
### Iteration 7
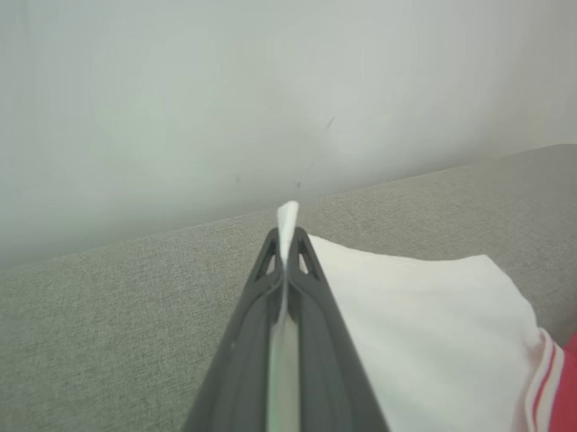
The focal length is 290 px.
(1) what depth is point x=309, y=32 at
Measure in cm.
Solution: 28.7 centimetres
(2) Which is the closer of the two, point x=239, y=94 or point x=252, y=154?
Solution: point x=239, y=94
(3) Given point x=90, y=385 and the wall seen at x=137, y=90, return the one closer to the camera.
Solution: point x=90, y=385

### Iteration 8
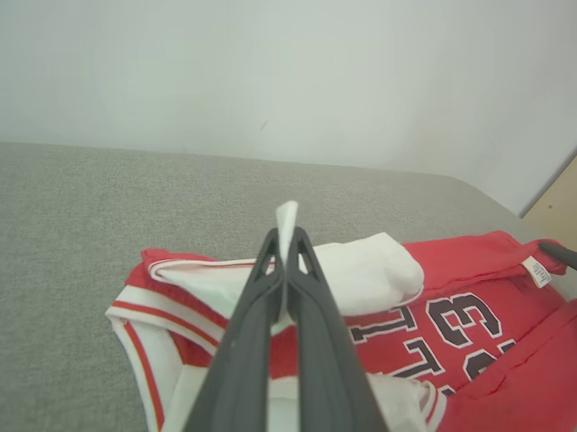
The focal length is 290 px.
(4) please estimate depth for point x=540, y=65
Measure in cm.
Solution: 77.0 centimetres
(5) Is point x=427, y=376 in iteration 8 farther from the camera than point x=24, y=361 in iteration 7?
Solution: yes
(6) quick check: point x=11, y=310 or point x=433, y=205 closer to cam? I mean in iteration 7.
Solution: point x=11, y=310

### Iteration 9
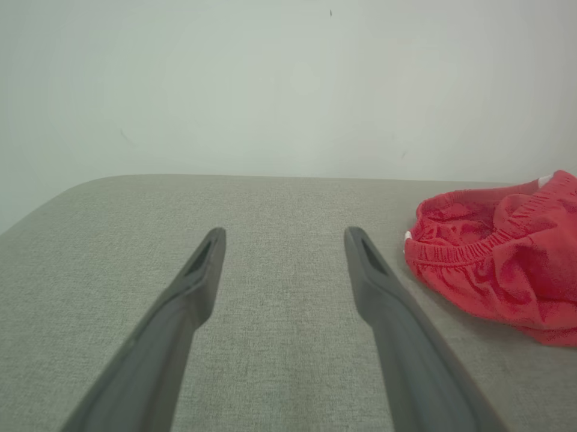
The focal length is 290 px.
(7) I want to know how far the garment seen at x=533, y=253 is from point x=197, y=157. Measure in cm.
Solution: 56.9 centimetres
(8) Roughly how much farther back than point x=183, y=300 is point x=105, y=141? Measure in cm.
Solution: 51.5 centimetres
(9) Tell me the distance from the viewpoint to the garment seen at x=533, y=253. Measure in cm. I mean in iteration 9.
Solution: 20.8 centimetres
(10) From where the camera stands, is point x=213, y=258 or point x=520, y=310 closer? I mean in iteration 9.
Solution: point x=213, y=258
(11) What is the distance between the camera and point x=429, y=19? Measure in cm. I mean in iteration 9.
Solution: 52.0 centimetres
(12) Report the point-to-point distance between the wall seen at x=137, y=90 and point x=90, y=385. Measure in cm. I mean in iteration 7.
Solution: 23.0 centimetres
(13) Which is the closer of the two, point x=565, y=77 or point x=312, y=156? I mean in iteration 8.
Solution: point x=312, y=156
